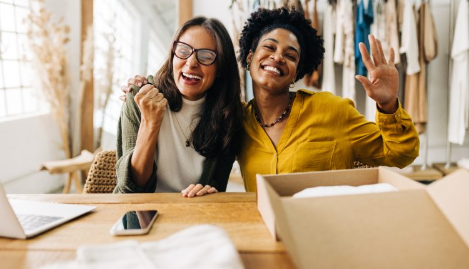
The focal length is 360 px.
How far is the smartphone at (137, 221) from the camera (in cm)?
92.4
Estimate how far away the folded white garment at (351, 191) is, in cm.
86.5
